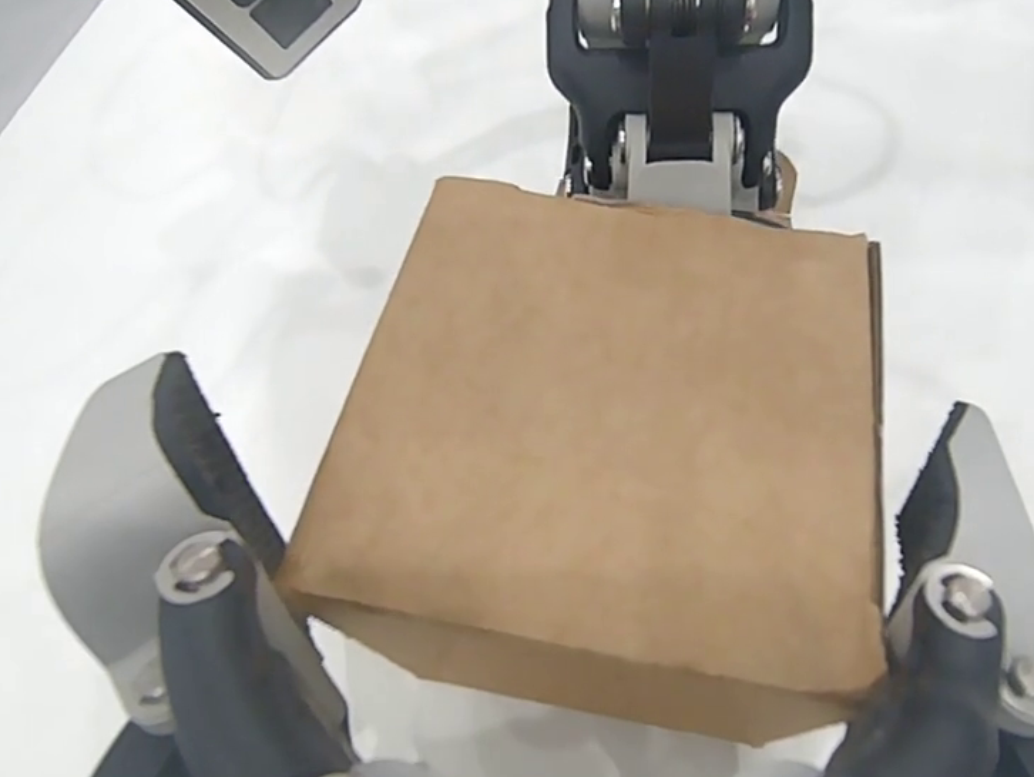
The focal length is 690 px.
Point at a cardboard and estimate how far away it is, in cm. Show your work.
Position in the image: (601, 475)
Edge pixels: (339, 421), (880, 501)
Apparent span = √((880 - 339)² + (501 - 421)²) = 547 px
Actual span ≈ 7.9 cm
Distance from the camera = focal length · actual span / apparent span = 690 · 7.9 / 547 = 10.0 cm
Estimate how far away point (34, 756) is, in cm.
14.8
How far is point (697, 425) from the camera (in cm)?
10.0
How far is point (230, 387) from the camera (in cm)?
19.9
